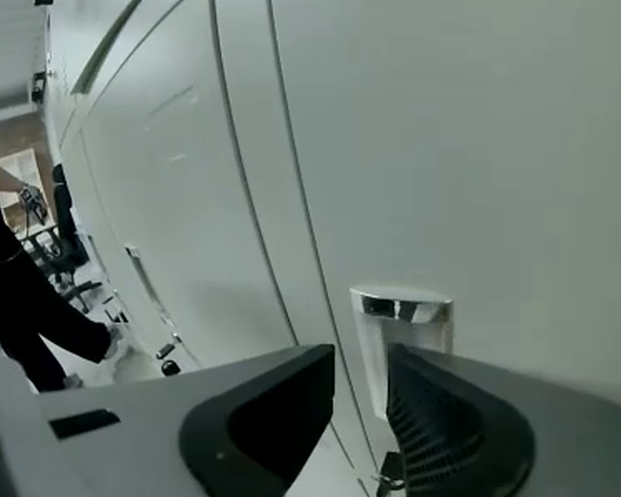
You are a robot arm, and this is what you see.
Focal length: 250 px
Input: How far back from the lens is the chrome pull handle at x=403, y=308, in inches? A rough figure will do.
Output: 4in.
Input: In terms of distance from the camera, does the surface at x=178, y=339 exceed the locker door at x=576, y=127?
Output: Yes.
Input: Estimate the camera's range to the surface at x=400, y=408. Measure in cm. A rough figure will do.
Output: 10cm.
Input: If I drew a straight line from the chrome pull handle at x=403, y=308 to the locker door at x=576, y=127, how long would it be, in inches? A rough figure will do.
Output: 3in.
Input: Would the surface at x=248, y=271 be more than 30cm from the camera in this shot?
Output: No.
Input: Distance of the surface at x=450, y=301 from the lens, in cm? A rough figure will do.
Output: 8cm.
